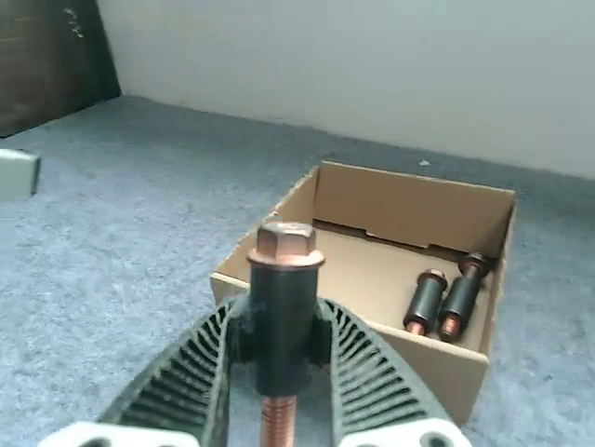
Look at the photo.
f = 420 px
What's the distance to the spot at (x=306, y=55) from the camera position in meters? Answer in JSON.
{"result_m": 0.50}
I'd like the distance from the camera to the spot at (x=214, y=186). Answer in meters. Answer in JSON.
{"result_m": 0.43}
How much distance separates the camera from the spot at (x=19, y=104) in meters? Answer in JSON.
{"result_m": 0.60}
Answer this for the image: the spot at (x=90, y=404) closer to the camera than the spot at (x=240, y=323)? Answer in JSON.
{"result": false}
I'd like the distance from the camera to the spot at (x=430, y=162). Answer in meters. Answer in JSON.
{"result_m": 0.44}
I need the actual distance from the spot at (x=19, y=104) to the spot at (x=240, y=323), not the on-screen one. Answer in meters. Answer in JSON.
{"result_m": 0.66}
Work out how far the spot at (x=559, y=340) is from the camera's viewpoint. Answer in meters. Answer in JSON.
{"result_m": 0.25}
